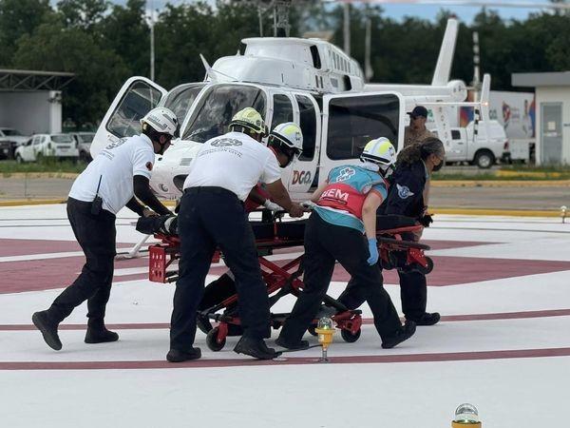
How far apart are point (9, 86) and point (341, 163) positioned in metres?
52.5

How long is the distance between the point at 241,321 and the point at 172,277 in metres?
1.15

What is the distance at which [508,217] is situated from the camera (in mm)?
25062

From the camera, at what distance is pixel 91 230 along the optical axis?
34.3ft

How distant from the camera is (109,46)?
75.0m

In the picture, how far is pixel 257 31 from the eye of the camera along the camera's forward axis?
230 ft

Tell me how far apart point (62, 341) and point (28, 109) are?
63.6m

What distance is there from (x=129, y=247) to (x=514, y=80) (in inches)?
1241

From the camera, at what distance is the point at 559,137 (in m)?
45.9

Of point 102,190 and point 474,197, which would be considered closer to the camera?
point 102,190

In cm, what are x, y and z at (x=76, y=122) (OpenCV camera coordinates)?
(-1151, -506, 7225)

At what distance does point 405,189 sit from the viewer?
37.4 feet

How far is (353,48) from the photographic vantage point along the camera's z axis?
57.8 meters

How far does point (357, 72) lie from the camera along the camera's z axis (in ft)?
80.0

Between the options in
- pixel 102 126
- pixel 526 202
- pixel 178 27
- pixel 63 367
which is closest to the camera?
pixel 63 367

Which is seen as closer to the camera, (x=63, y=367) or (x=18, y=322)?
(x=63, y=367)

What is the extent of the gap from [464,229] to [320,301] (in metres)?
11.9

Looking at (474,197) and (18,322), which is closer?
(18,322)

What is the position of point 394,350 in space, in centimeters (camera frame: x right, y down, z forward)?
(86, 107, 1029)

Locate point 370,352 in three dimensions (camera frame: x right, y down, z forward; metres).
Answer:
(0.67, 1.08, 10.20)

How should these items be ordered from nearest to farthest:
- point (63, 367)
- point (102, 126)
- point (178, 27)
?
point (63, 367) → point (102, 126) → point (178, 27)

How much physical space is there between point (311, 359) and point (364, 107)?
9891mm

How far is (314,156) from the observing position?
19.3 m
